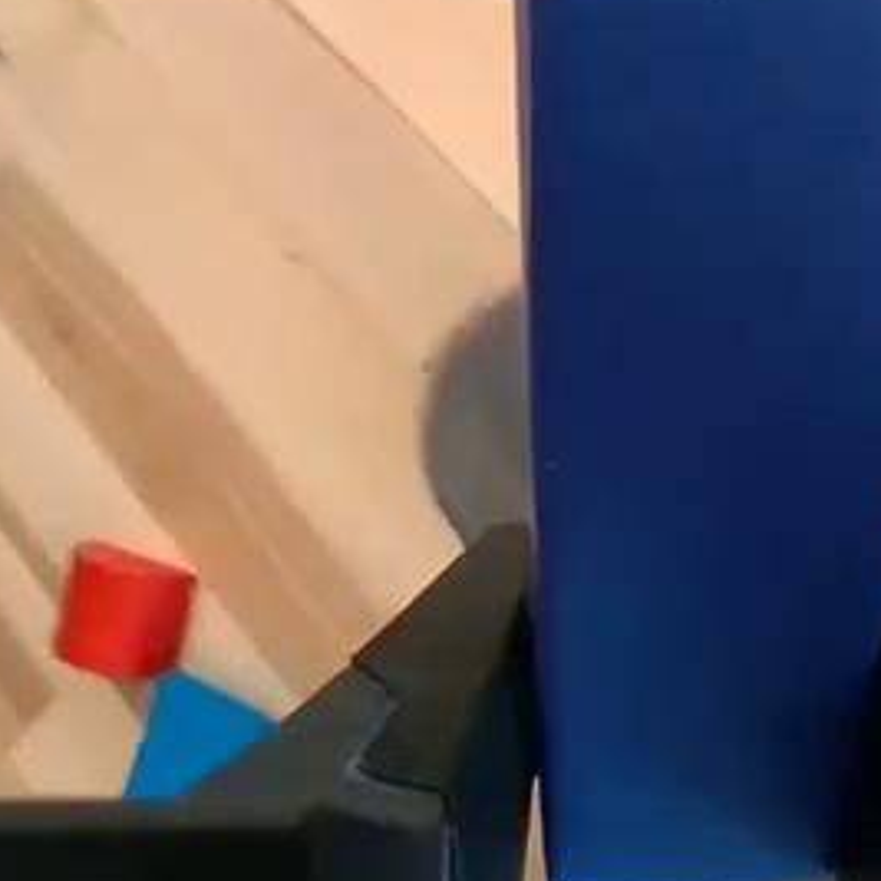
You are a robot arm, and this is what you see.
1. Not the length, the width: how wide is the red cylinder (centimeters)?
3.2 centimetres
